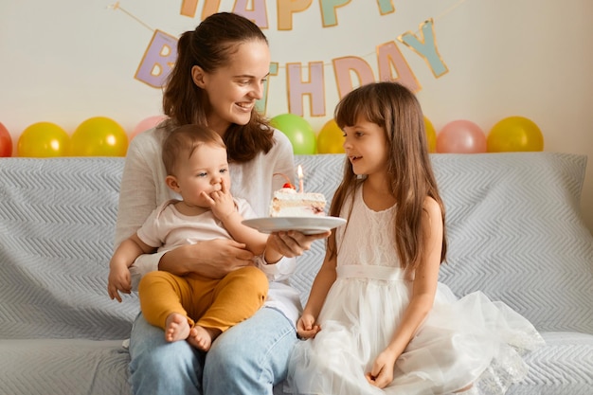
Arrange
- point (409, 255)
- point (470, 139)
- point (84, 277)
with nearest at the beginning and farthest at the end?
point (409, 255) < point (84, 277) < point (470, 139)

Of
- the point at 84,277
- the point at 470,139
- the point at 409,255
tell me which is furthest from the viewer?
the point at 470,139

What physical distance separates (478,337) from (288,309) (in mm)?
440

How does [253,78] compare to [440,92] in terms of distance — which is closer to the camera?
[253,78]

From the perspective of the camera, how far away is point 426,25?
2945mm

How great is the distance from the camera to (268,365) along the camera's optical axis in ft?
4.78

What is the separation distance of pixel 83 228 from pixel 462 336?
53.0 inches

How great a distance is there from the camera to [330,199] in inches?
94.9

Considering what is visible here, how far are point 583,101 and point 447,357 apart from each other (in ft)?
5.76

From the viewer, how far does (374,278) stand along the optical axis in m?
1.71

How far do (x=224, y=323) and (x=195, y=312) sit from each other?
0.47 feet

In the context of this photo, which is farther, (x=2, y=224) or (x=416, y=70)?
(x=416, y=70)

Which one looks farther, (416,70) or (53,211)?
(416,70)

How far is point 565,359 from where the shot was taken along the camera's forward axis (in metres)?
1.65

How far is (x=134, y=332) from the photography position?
5.14 ft

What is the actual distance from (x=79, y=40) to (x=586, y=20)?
2.09 metres

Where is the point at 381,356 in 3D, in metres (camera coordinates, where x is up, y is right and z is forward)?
(-0.34, 0.18, 1.53)

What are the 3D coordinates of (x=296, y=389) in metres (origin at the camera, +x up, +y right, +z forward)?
(-0.42, 0.00, 1.53)

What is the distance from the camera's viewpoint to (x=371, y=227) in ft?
5.79

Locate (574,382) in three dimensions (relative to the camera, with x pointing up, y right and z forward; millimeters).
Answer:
(-416, 626, 1590)

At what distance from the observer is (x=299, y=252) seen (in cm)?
154

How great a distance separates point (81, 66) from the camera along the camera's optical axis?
9.67ft

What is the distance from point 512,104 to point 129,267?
184 centimetres
